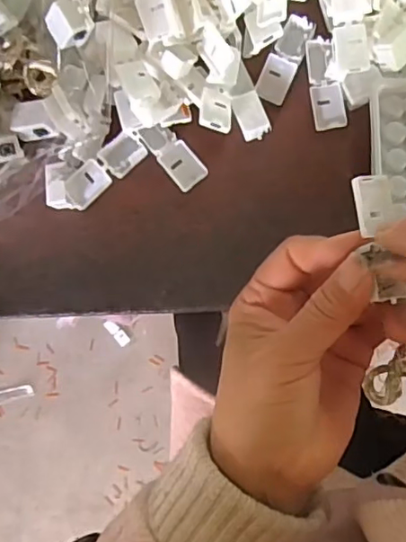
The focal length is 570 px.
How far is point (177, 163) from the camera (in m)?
0.349
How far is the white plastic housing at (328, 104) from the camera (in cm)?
35.4
